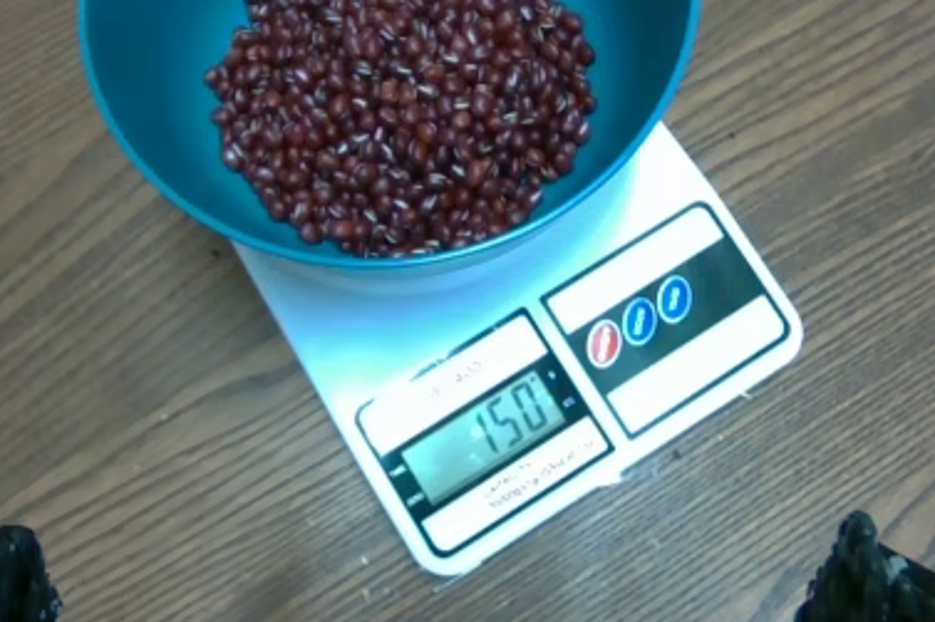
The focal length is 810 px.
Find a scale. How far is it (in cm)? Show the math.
Location: (509, 372)
Endpoints: (335, 420), (718, 195)
Size in the image = sqrt((718 - 335)^2 + (420 - 195)^2) = 444 px
True size ≈ 15.2 cm
Distance from the camera = focal length * true size / size in the image = 810 * 15.2 / 444 = 27.7 cm
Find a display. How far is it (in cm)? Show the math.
Location: (494, 432)
Endpoints: (414, 479), (552, 395)
Size in the image = sqrt((552 - 414)^2 + (479 - 395)^2) = 162 px
True size ≈ 5.3 cm
Distance from the camera = focal length * true size / size in the image = 810 * 5.3 / 162 = 26.5 cm
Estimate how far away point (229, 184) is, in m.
0.256
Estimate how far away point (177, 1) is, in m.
0.254
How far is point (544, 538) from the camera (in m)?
0.271
